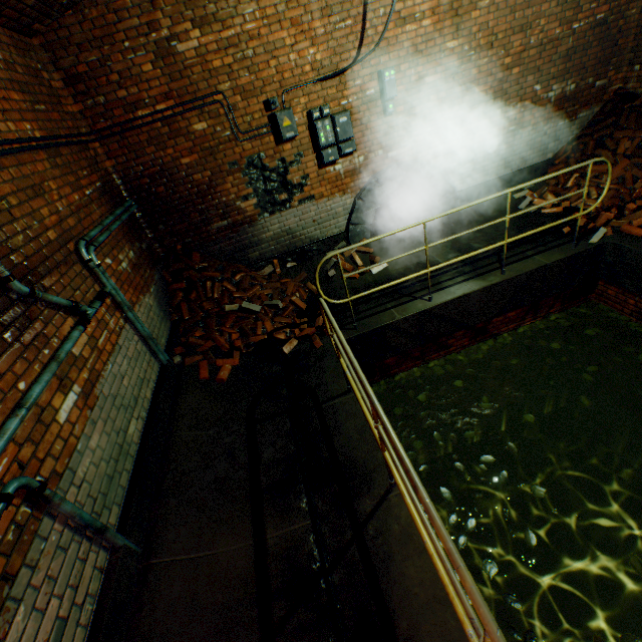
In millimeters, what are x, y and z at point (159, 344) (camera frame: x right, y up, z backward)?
(-2243, -328, -4473)

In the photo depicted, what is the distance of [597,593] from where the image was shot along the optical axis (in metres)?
5.57

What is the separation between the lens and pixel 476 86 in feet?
18.4

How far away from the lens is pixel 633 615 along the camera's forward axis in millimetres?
5250

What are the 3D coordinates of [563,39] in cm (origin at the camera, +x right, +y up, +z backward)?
(418, 486, -554)

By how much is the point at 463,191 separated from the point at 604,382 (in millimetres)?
4606

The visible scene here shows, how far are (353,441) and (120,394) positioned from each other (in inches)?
95.8

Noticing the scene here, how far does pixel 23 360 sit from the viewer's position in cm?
230

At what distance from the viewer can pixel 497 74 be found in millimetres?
5574

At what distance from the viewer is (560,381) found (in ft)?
22.9

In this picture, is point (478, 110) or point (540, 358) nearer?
point (478, 110)

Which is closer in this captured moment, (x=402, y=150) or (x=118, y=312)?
(x=118, y=312)

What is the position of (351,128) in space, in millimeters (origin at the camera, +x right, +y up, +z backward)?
(504, 3165, -5289)

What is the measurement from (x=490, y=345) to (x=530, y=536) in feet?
9.71

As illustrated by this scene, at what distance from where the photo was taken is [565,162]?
637 cm

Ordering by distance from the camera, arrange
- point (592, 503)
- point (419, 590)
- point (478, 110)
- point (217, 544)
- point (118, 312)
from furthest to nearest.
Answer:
point (592, 503)
point (478, 110)
point (118, 312)
point (217, 544)
point (419, 590)

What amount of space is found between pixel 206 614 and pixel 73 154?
16.7 feet

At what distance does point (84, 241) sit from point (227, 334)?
2.31 m

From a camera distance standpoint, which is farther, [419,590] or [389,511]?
[389,511]

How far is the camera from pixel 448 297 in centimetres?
497

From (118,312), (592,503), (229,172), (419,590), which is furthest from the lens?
(592,503)

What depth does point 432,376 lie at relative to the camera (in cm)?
587

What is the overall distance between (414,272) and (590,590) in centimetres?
637
